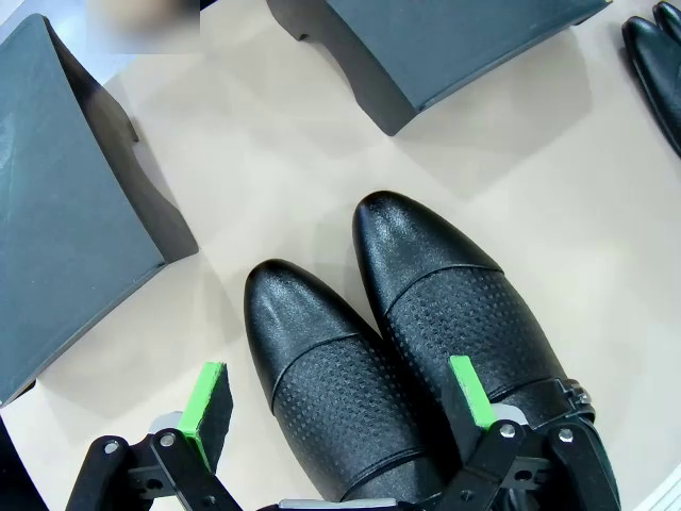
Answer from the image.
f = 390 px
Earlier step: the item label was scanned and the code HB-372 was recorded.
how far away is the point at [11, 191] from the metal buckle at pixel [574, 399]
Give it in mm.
About 373 mm.
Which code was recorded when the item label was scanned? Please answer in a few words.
HB-372
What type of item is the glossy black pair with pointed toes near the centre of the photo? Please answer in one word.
Shoes
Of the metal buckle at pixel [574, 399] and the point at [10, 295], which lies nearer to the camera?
The metal buckle at pixel [574, 399] sits closer.
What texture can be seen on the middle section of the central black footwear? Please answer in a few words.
A woven, dimpled texture
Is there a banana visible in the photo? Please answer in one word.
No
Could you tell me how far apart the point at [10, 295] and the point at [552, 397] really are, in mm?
approx 348 mm
